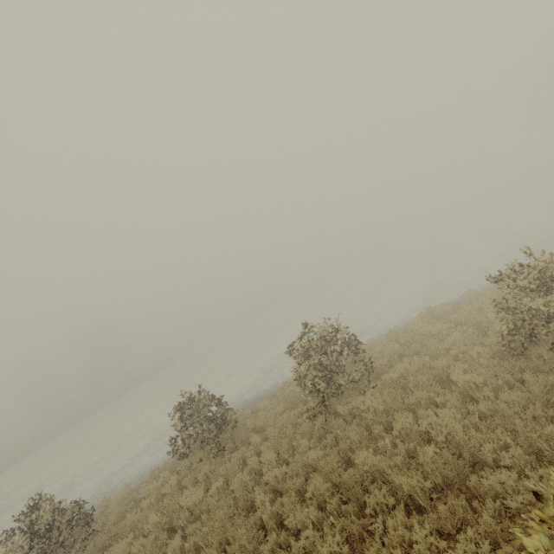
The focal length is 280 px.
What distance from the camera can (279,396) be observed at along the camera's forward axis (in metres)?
11.4

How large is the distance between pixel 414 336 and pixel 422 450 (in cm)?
529

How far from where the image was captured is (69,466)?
66.3 feet

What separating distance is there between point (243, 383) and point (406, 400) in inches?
492

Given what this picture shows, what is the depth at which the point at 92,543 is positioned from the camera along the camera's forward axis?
8102 millimetres

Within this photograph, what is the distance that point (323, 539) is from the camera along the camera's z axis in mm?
5375

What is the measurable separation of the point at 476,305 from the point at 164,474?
13429 millimetres

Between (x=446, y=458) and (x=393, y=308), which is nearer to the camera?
(x=446, y=458)

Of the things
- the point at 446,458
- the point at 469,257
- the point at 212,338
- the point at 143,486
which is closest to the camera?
the point at 446,458

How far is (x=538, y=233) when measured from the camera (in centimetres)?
1744

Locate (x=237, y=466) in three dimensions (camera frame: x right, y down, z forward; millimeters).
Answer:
(-1186, 5697, 8344)

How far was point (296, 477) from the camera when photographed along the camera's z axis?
272 inches

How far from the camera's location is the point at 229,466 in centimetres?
819

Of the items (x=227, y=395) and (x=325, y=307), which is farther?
(x=325, y=307)

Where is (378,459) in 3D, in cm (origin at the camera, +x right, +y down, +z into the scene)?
(220, 395, 600)

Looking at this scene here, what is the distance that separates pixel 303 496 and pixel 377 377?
191 inches

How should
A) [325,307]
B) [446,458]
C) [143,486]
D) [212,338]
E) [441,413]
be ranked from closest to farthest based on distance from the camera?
1. [446,458]
2. [441,413]
3. [143,486]
4. [325,307]
5. [212,338]

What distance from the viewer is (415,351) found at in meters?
9.71

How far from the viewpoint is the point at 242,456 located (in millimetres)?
9016

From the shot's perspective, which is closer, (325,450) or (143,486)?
(325,450)
